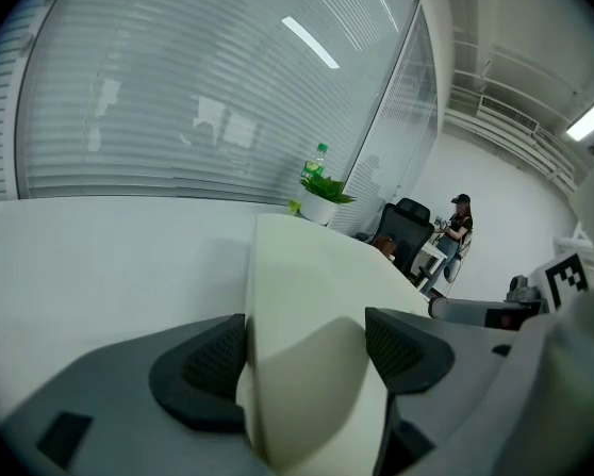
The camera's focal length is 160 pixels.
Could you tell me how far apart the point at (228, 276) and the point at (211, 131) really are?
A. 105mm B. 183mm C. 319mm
C
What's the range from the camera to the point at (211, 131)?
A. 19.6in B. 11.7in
B
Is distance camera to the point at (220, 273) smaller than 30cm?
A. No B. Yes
B
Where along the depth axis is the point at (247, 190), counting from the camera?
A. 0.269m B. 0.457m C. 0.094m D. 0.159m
B
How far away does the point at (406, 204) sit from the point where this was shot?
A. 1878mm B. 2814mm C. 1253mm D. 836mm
C
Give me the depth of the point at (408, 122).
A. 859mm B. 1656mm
A
